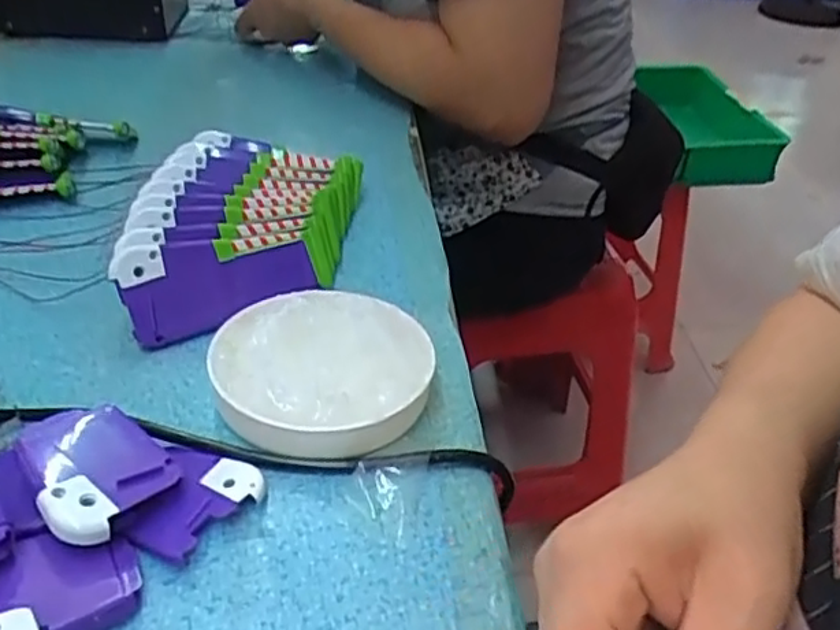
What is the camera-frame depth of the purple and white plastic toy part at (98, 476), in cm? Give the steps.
Edges: (43, 521), (147, 433)
Physical size across the line of sight: about 5.6 cm
Size in pixels = sqrt((147 - 43)^2 + (521 - 433)^2) = 136 px
Focal length: about 770 px
Distance from the camera = focal length * physical size / size in pixels = 770 * 5.6 / 136 = 31.7 cm
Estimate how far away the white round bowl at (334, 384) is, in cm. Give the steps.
Edges: (206, 368), (436, 368)
Physical size across the line of sight: about 11.3 cm
Size in pixels = 436 - 206 = 230 px
Distance from the camera = focal length * physical size / size in pixels = 770 * 11.3 / 230 = 37.8 cm
